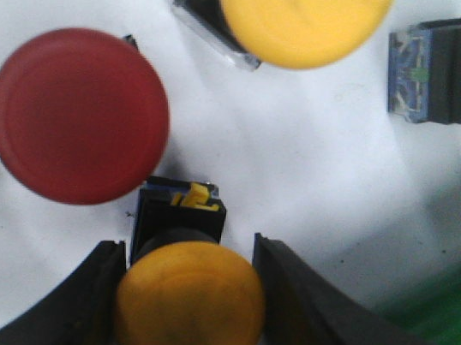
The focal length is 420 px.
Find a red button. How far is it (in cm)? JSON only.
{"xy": [79, 115], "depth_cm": 8.8}
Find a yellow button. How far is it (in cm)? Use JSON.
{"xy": [294, 26], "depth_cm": 8.8}
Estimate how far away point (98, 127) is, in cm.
8.9
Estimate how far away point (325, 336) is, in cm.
7.6
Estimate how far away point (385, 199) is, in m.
0.19
